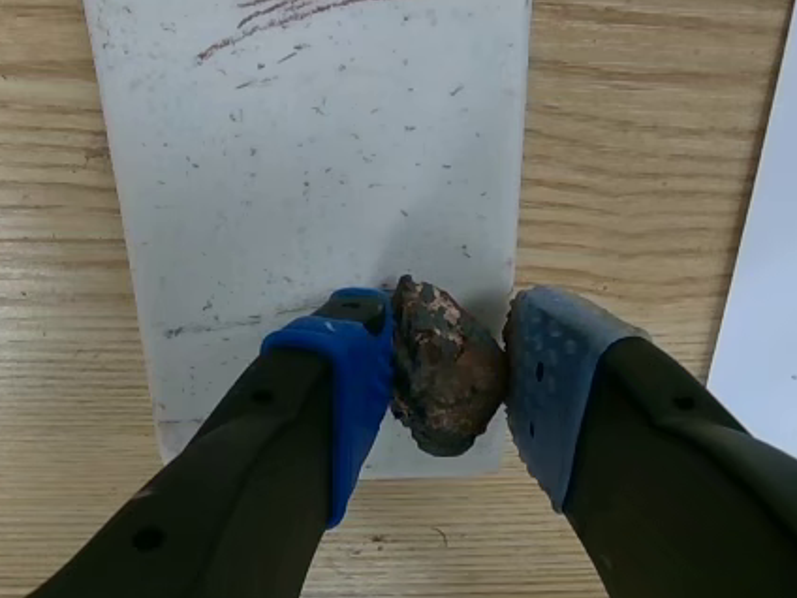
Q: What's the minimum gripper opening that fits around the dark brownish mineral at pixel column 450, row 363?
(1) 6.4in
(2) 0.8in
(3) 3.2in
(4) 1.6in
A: 2
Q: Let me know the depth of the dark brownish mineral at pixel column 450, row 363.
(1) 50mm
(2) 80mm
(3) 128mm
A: 3
